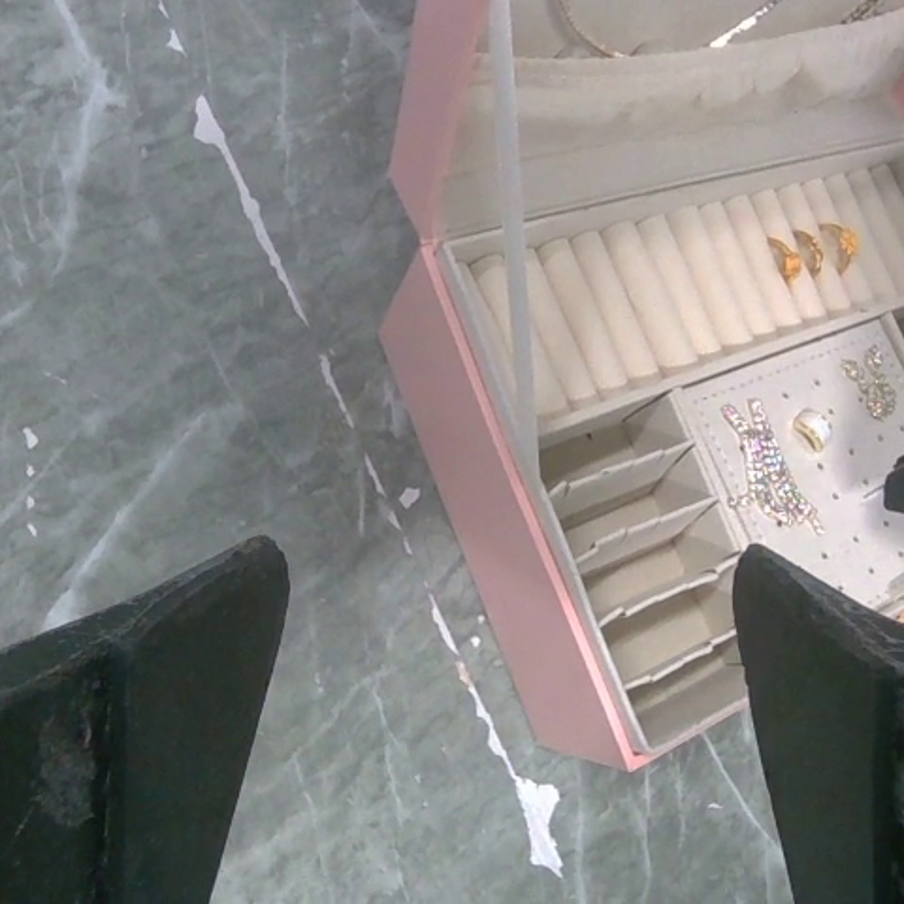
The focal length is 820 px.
Camera view: the small pale round stud located at (810, 424) left or right of the gripper?
Answer:
With respect to the fingers, the small pale round stud located at (810, 424) is located on the right.
Along the direction of approach, how far does the small pale round stud located at (810, 424) lie ahead of the tips?
Answer:
The remaining forward travel before the fingers are even with the small pale round stud located at (810, 424) is 11.0 cm.
